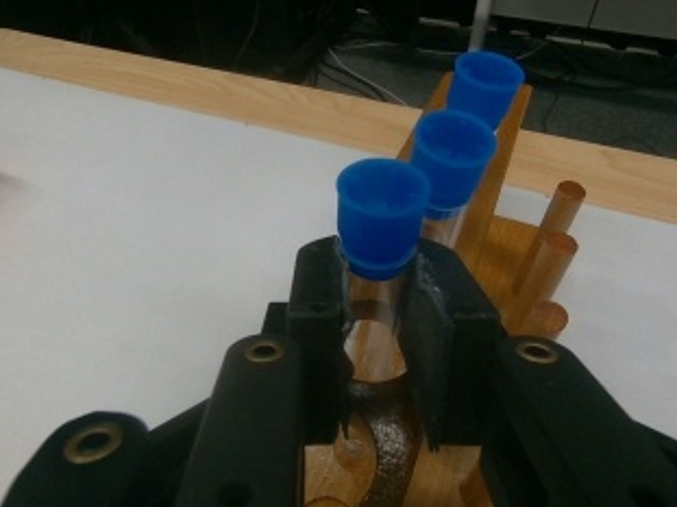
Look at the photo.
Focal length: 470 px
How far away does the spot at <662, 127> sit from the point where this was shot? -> Looks like 143.6 cm.
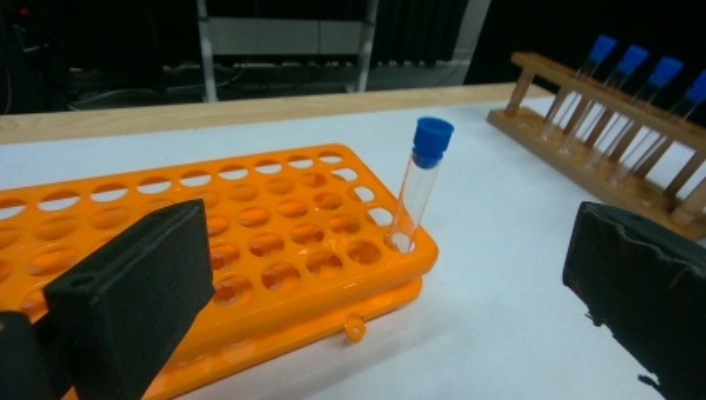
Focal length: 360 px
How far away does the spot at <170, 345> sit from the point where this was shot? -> Looks like 7.1 cm.
